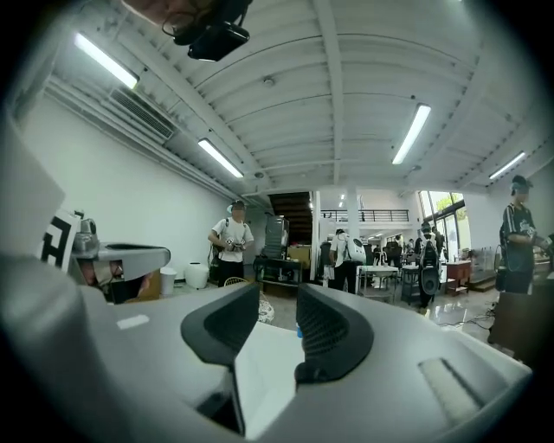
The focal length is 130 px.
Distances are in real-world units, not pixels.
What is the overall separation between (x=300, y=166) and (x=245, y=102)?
168.2 centimetres

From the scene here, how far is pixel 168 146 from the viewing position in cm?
201.0

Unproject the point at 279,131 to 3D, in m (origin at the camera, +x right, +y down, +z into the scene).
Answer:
(-0.002, -1.388, 1.824)

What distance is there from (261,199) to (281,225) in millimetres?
1334

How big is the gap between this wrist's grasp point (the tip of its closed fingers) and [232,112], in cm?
219.0

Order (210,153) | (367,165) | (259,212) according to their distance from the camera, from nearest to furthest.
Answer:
(210,153) → (367,165) → (259,212)

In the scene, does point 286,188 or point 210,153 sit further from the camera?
point 286,188

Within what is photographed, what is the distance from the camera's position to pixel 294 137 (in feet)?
6.30

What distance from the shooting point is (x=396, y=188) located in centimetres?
244.2

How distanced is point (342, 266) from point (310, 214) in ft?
7.46

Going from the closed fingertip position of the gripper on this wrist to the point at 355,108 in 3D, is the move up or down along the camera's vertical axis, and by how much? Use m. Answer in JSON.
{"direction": "up", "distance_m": 1.492}

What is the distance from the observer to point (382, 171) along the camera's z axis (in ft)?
7.81

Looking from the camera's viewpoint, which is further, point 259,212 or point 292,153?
point 259,212

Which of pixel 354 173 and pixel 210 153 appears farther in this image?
pixel 354 173

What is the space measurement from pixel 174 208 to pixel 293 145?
275.4cm

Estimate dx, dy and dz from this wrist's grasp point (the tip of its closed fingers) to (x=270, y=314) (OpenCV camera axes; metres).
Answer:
(-0.074, 0.821, 0.934)

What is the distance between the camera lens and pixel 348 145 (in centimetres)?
192.5

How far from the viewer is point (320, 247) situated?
3.04 metres

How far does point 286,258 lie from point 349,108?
2.91 meters

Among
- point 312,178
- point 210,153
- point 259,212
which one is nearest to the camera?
point 210,153

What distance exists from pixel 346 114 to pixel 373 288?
3.26 meters

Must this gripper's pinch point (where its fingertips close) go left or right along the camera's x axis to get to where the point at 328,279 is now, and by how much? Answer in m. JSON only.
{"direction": "right", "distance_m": 0.880}

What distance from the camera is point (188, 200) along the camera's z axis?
2703mm

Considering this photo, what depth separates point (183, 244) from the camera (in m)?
2.54

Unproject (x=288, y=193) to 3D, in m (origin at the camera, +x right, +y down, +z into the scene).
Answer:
(0.275, -0.761, 3.766)

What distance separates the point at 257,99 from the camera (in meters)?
1.30

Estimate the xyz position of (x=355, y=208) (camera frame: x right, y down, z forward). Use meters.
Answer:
(1.706, -0.233, 2.687)
